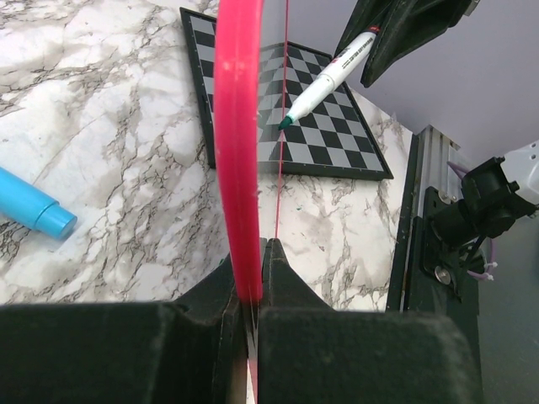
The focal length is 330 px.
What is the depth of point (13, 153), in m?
0.315
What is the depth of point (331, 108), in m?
0.574
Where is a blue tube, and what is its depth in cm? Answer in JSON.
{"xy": [23, 202], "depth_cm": 27.0}
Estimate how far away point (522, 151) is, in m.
0.429
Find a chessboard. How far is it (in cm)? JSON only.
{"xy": [330, 143], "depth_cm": 51.7}
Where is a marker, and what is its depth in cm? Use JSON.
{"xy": [343, 65], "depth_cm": 14.7}
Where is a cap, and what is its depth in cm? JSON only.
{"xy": [56, 222], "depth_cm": 27.7}
